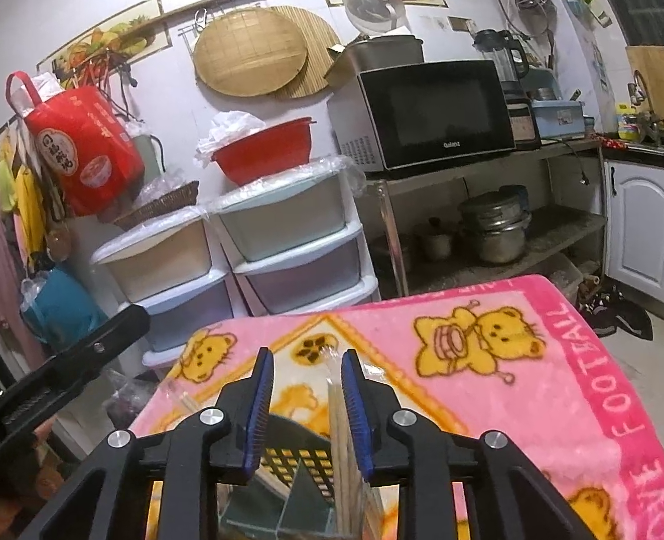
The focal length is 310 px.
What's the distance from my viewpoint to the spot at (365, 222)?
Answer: Approximately 109.7 cm
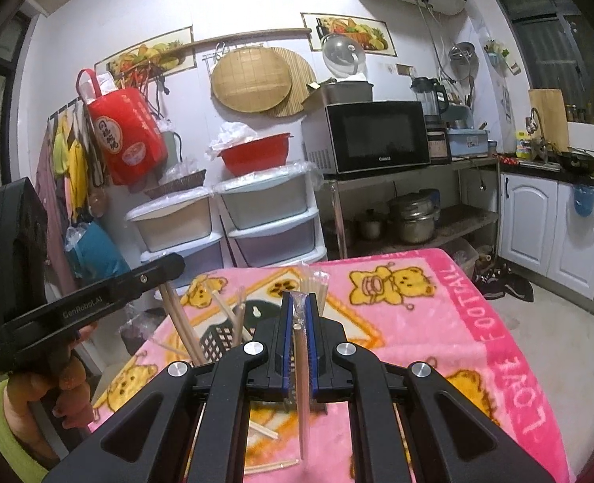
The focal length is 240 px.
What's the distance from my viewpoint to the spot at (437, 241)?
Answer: Approximately 102.4 cm
